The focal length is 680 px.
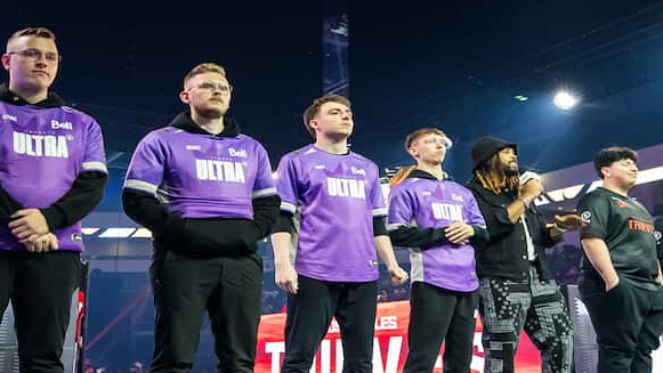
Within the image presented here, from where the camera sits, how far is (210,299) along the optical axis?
2597mm

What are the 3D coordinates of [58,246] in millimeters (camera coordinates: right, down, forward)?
(-935, 214, 2389)

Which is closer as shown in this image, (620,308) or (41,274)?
(41,274)

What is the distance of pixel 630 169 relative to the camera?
3934 mm

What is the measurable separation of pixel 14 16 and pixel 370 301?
6.75 meters

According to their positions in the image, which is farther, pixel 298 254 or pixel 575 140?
pixel 575 140

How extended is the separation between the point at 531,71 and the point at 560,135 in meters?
10.3

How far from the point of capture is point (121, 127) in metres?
10.9

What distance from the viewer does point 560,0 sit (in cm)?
995

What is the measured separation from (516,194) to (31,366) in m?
2.56

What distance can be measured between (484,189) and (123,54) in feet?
21.2

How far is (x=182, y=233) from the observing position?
8.28 feet

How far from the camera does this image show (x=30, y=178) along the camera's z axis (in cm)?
242

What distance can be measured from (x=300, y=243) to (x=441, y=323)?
0.78 m

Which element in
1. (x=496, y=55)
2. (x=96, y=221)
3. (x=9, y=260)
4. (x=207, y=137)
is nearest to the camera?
(x=9, y=260)

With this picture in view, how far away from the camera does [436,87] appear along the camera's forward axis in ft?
36.7

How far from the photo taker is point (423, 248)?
3.27 meters

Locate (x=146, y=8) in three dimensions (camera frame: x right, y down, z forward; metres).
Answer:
(-2.23, -2.13, 8.71)

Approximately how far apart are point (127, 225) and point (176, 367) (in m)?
20.1

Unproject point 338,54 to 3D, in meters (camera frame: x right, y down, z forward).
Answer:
(0.15, -2.45, 13.20)

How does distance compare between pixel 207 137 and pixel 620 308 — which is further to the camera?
pixel 620 308

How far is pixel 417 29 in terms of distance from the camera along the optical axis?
10.1 metres

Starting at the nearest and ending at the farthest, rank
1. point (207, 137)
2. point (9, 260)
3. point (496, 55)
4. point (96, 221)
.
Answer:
point (9, 260)
point (207, 137)
point (496, 55)
point (96, 221)
